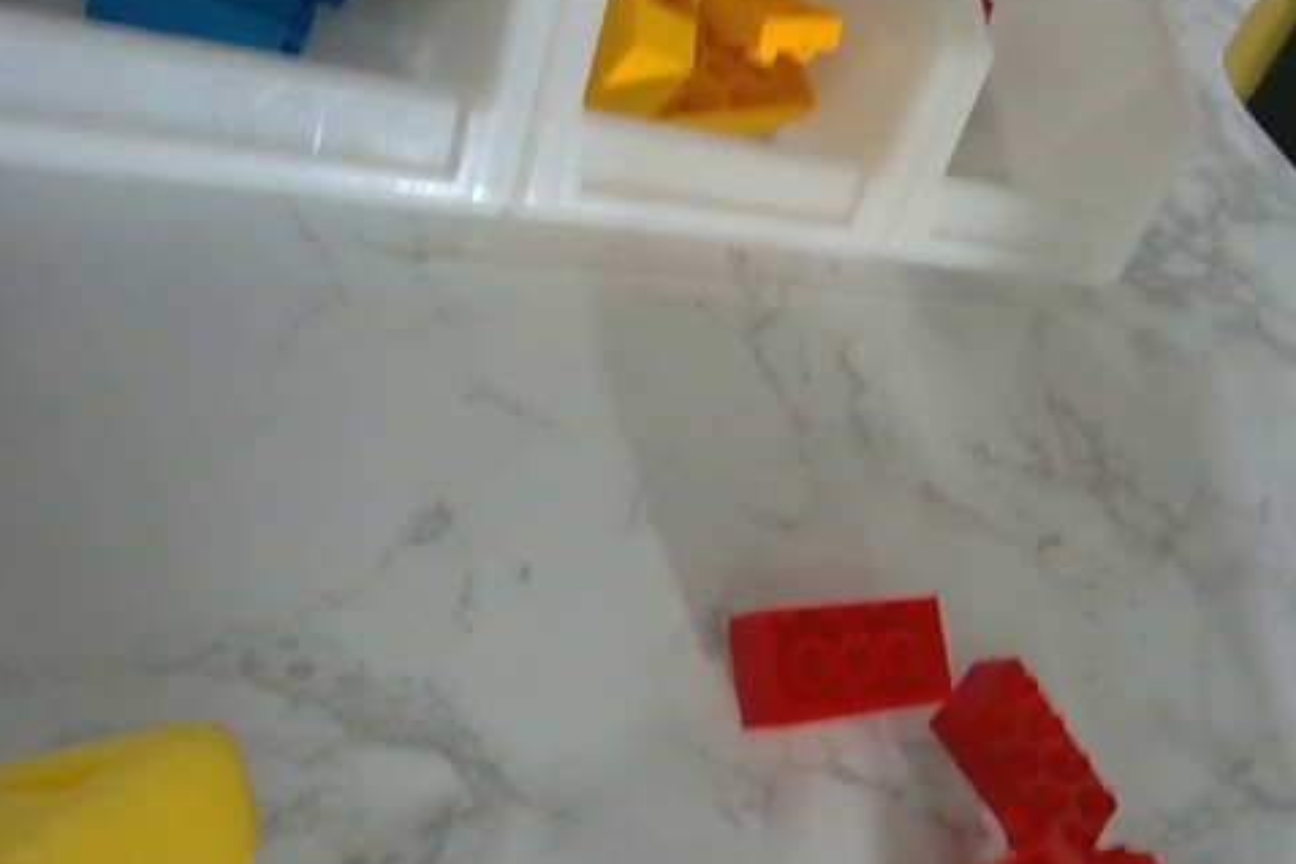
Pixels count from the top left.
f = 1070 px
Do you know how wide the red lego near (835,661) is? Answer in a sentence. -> It's about 0.031 meters across.
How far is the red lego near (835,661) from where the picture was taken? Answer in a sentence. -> I'd say 0.296 meters.
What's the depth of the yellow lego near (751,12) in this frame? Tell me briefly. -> Depth: 0.301 meters.
